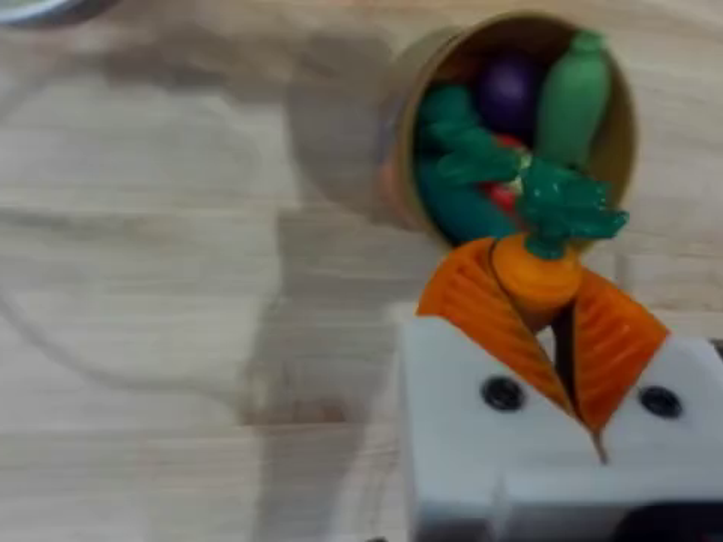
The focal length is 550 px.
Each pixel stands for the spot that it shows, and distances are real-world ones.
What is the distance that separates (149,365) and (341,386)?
0.126m

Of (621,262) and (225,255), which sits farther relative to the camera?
(621,262)

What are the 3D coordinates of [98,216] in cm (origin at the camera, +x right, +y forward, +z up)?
(-16.2, 34.6, 3.4)

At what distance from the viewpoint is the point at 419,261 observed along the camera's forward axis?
39.1 centimetres

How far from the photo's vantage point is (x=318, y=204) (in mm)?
372

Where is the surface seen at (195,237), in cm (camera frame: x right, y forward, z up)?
(-10.6, 35.7, 2.2)

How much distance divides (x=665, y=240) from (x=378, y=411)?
0.880 ft

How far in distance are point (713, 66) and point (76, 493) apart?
0.558 m

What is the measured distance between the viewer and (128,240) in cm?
35.0

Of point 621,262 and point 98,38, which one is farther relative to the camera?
point 621,262

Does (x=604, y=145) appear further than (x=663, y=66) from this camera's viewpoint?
No

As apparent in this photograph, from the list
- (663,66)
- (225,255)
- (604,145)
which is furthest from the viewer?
(663,66)

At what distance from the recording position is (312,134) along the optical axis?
36.7 cm

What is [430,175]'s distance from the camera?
30.8 centimetres

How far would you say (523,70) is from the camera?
12.63 inches

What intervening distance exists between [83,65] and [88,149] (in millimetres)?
49

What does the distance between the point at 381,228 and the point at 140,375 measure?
0.606ft

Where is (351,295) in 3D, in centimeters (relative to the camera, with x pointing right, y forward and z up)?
(-0.7, 38.2, -1.7)

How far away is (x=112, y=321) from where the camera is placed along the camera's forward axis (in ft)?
1.153

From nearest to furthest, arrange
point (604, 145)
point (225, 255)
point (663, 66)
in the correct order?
point (604, 145)
point (225, 255)
point (663, 66)

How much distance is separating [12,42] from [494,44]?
28.0cm

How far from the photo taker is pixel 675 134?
428 mm

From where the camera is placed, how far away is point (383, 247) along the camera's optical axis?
0.384 m
